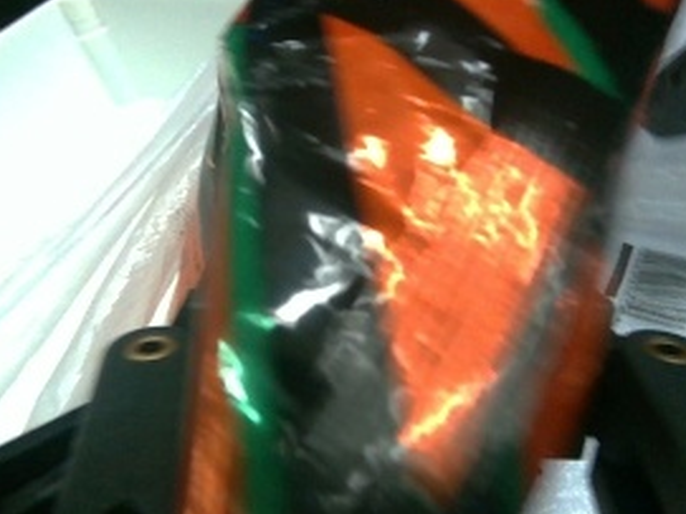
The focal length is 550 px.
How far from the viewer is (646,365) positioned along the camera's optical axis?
0.076m

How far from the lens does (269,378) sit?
2.52 inches

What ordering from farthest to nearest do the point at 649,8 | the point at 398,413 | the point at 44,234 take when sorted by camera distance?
the point at 44,234
the point at 649,8
the point at 398,413

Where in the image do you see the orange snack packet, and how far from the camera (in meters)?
(398, 254), 0.068 meters

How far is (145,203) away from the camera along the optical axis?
30.2 cm

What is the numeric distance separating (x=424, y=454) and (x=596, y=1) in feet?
0.231

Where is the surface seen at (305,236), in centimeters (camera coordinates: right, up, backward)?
(-0.5, 0.3, -6.9)

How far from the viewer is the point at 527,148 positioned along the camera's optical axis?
7.3 cm

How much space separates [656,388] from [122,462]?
66 millimetres

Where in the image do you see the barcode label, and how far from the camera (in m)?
(656, 284), 0.208 m

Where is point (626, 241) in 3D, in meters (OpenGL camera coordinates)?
(0.114, 0.006, -0.224)

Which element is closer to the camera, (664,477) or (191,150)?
(664,477)

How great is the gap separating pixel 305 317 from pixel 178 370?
2.1cm

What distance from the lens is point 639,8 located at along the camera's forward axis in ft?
0.313

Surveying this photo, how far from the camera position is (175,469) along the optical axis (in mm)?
60

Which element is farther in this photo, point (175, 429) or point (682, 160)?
point (682, 160)

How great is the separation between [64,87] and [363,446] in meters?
0.355

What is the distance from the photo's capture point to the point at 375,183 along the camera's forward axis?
71 millimetres

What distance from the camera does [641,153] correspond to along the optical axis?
0.252 metres
